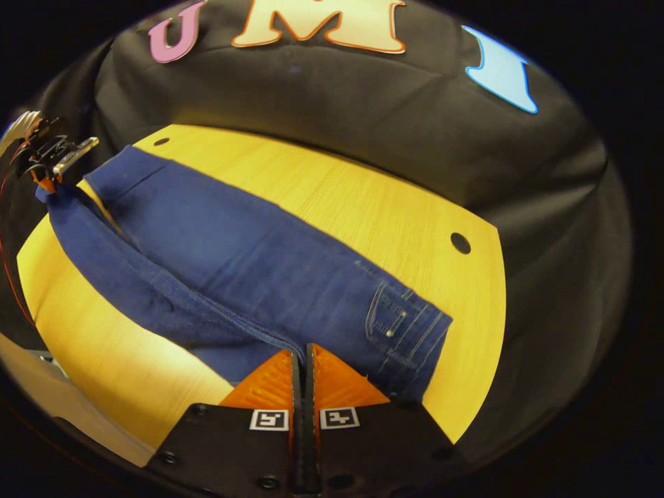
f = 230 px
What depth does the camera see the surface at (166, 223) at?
28.5cm
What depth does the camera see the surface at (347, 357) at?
23.1cm
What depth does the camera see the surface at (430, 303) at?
30.5cm
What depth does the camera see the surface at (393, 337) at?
25.9cm
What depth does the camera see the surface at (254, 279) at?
26.7cm
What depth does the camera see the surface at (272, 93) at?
37.7cm
